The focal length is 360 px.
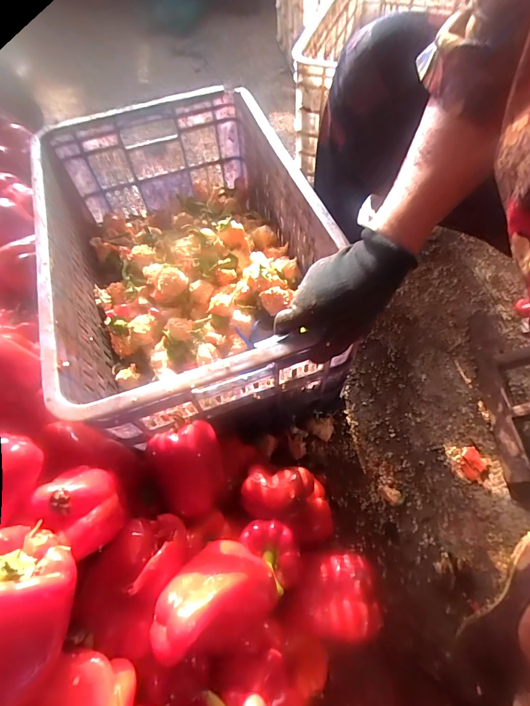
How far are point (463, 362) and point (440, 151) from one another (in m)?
0.455

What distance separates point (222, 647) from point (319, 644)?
139 mm

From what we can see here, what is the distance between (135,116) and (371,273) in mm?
551

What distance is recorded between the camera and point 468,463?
1.835 feet

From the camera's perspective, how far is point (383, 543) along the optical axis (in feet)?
1.683

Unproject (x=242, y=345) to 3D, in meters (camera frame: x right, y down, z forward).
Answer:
(-0.031, -0.011, 0.497)

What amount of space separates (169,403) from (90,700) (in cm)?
23.2

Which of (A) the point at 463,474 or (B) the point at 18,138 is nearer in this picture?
(A) the point at 463,474

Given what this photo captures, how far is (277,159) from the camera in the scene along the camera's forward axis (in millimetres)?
544

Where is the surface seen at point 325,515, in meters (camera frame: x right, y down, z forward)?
(0.079, 0.213, 0.473)

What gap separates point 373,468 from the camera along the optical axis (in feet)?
1.845

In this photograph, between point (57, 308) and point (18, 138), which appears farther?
point (18, 138)

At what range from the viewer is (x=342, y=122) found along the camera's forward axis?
0.400 metres

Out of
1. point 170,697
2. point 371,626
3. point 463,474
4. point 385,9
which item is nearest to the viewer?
point 170,697

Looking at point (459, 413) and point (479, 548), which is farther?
point (459, 413)

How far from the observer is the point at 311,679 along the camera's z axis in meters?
0.396

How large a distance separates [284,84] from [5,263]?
1152 millimetres

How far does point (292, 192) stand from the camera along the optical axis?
1.694 feet

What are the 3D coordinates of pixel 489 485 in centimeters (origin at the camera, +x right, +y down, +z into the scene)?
(33.7, 19.9, 54.6)

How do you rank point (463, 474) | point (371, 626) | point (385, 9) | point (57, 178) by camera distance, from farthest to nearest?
point (385, 9) → point (57, 178) → point (463, 474) → point (371, 626)

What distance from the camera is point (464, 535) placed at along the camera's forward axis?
0.518 meters

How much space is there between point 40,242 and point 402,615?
664 mm

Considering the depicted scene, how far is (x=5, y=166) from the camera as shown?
3.112ft
